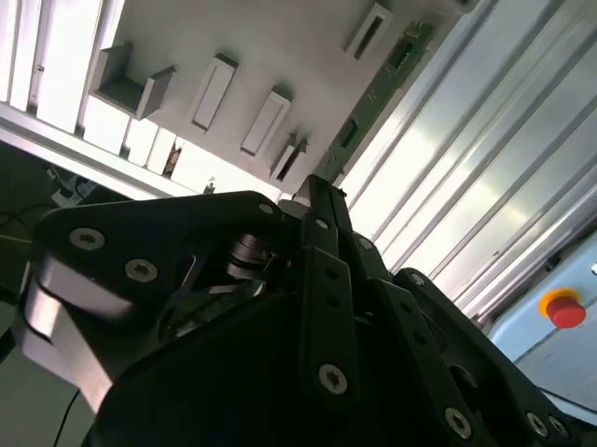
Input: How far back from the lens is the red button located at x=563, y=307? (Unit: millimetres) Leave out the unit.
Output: 332
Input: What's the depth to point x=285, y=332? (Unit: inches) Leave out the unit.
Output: 3
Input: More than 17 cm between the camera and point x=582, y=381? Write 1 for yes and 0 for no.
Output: 1
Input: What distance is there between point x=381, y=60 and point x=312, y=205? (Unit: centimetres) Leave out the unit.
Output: 18
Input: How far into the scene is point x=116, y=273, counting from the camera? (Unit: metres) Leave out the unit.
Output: 0.07
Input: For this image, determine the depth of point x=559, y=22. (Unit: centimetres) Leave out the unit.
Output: 26
